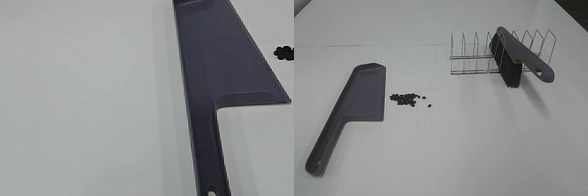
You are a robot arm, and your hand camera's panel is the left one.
Q1. Distance from the jaw tips to the dustpan at (x=219, y=65) along the approach axis?
A1. 39.4 cm

Q2. Tell me which way, left or right, the TCP should go for the dustpan at (x=219, y=65).
A2. right

